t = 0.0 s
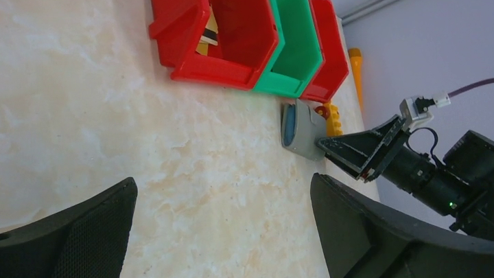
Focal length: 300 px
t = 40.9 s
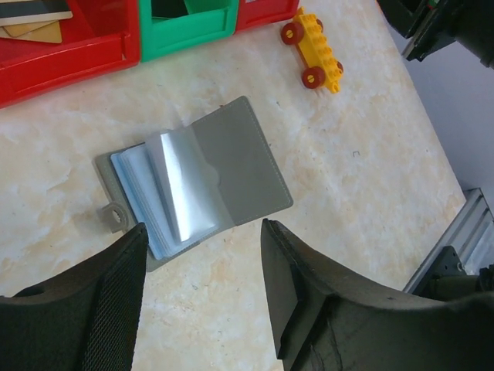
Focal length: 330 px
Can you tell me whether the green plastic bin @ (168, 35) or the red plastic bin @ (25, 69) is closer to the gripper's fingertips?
red plastic bin
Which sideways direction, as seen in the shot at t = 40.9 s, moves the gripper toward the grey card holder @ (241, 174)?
right
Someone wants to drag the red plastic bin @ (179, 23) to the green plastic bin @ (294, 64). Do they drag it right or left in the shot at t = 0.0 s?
right
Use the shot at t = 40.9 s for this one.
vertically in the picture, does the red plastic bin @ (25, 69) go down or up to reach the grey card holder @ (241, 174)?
down
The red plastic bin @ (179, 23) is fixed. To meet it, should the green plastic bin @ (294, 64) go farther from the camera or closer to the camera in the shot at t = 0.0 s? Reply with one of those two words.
closer
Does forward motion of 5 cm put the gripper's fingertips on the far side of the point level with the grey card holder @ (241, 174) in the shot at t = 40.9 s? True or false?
false
